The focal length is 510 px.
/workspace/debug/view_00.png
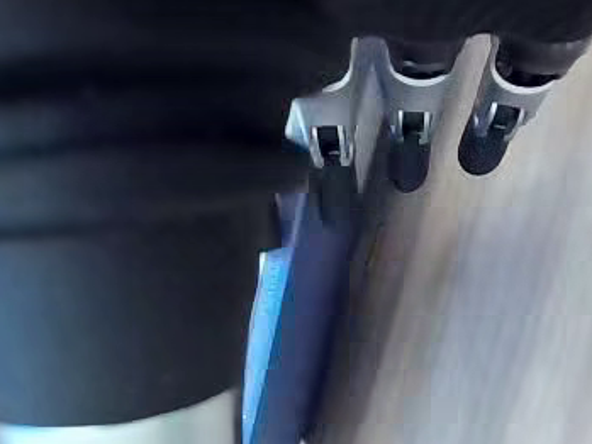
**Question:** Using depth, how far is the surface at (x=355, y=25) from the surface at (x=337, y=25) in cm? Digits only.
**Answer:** 0.4

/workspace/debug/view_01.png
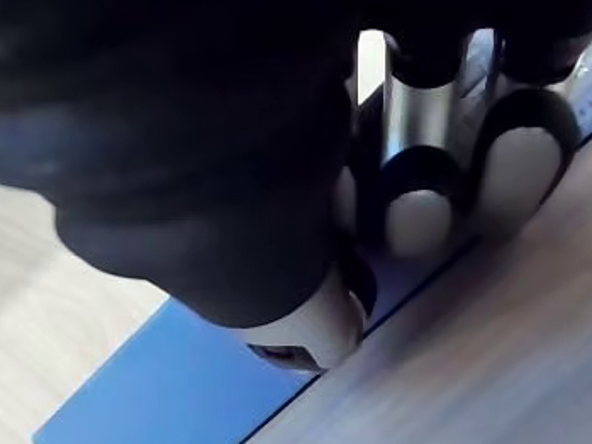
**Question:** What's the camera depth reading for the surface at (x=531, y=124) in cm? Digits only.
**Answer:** 9.7

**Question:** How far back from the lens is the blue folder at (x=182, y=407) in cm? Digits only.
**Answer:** 14.1

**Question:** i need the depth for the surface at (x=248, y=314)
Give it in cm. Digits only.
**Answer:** 8.2

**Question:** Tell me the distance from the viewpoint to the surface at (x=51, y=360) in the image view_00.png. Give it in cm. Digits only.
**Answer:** 6.7

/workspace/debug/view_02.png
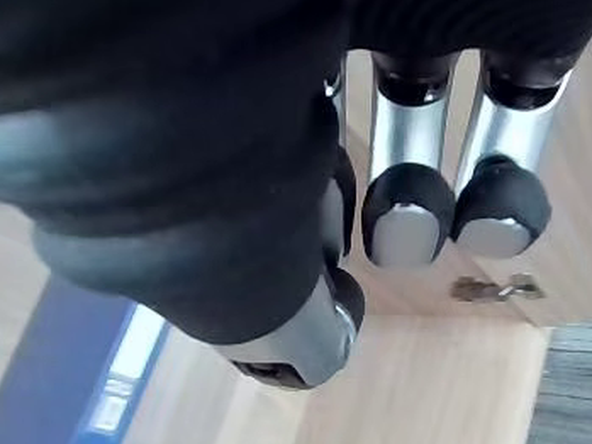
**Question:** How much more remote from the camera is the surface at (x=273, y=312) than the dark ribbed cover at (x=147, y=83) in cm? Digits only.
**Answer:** 2.9

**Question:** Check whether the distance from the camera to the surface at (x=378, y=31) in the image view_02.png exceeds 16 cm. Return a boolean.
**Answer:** False

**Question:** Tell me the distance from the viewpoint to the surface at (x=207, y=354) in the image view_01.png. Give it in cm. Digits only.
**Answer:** 13.7

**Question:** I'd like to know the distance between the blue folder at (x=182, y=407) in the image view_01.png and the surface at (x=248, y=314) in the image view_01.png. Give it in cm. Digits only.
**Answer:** 7.5

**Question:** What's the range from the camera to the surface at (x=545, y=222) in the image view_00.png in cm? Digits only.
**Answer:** 17.1

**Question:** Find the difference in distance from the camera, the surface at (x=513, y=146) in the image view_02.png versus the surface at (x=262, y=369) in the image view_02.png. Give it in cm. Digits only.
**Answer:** 2.1

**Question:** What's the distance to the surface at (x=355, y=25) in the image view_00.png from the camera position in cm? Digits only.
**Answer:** 7.0

